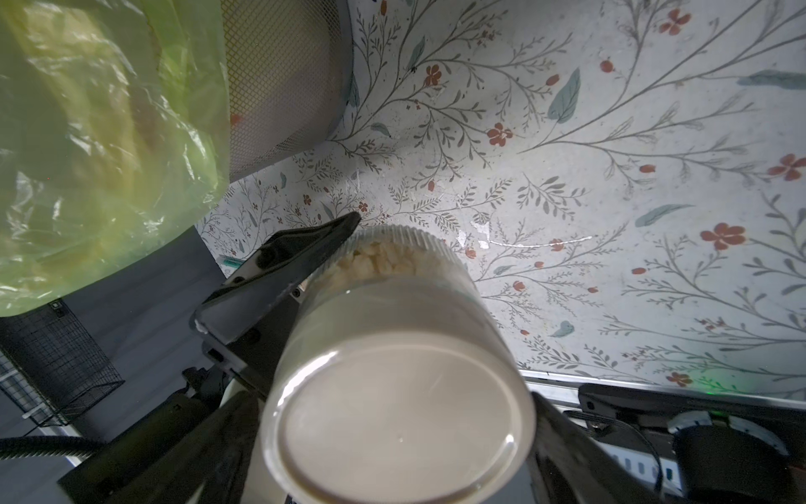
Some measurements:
What's the z-distance of the lid from the camera (centimetres)? Round it. 8 centimetres
